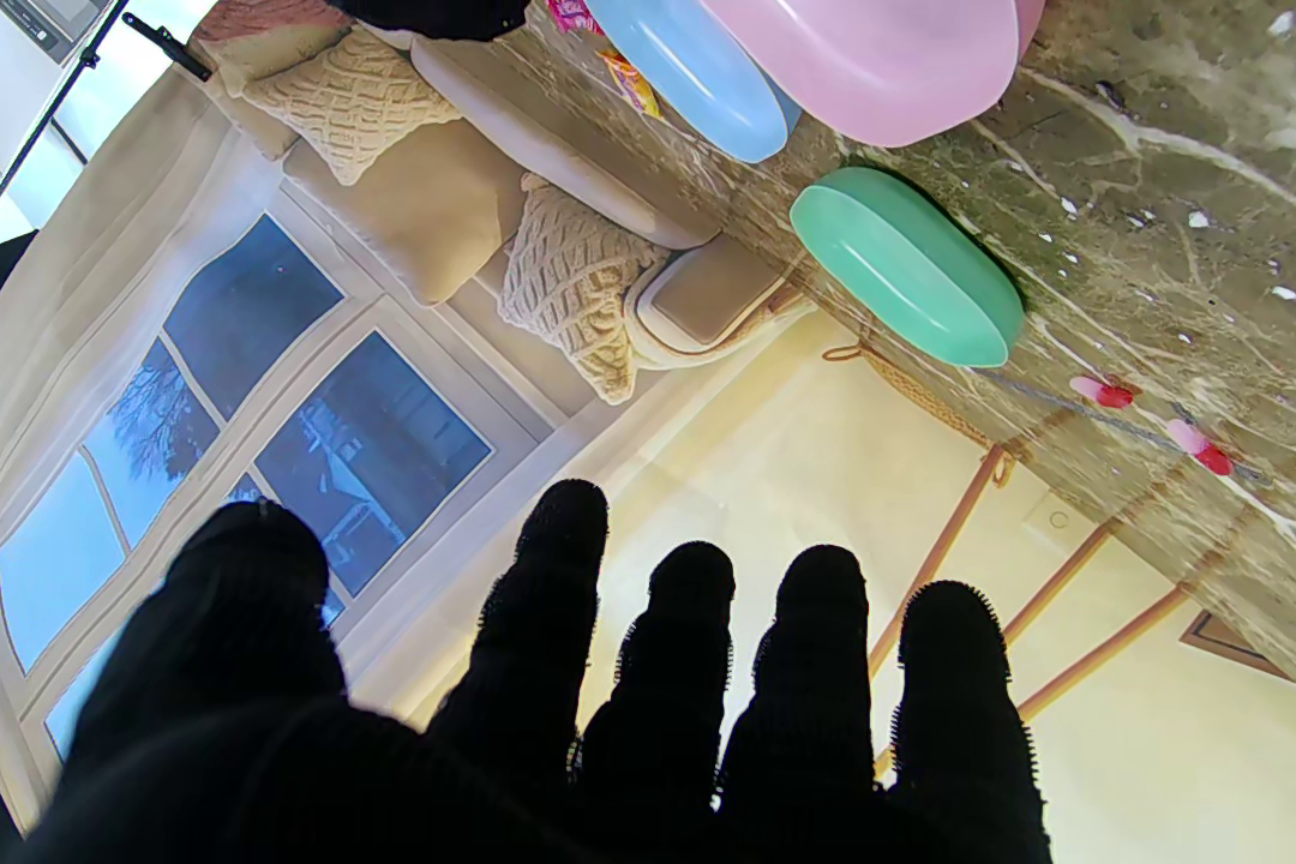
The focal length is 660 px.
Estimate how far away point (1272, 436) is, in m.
0.242
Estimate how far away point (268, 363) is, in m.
0.789
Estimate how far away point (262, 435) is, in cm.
76.5
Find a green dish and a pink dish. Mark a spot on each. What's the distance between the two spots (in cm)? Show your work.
Green dish: pixel (891, 247), depth: about 31.1 cm
Pink dish: pixel (897, 67), depth: about 21.1 cm
Gap across the image: about 5.2 cm
Depth gap = 31.1 - 21.1 = 10.0 cm
Distance = sqrt(gap across the image^2 + depth gap^2) = sqrt(5.2^2 + 10.0^2) = 11.3 cm
